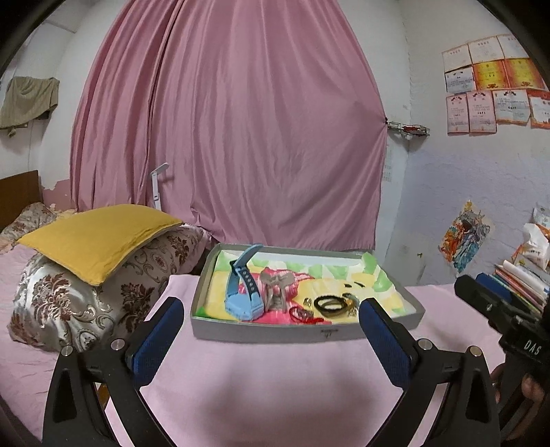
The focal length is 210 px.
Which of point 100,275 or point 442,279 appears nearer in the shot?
point 100,275

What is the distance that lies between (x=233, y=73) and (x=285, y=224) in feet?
3.575

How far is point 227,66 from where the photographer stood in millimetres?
1021

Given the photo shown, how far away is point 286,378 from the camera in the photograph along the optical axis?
189 millimetres

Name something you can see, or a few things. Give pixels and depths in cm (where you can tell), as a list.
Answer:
- grey shallow tray [261,334]: 22.5 cm
- yellow pillow [100,237]: 41.6 cm
- blue watch [242,292]
- red string bracelet [303,315]
- pink curtain [234,131]: 119.0 cm

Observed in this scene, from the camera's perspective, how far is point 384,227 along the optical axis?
4.754ft

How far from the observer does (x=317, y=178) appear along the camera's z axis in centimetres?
128.3

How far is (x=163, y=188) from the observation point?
126.5cm

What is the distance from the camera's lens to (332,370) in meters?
0.202

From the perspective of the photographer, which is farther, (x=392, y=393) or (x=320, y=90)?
(x=320, y=90)

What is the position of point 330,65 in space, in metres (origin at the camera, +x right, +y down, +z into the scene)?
(0.386, -1.147, 1.000)

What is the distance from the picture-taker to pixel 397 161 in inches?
50.77

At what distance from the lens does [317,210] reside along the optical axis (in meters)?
1.365

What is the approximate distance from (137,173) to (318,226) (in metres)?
1.316

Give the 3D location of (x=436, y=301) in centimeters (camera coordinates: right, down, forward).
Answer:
(36.4, 13.5, 34.8)

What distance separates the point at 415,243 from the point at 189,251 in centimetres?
138.5

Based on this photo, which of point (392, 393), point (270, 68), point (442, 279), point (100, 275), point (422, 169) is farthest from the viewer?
point (422, 169)

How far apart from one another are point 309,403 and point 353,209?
1344 mm
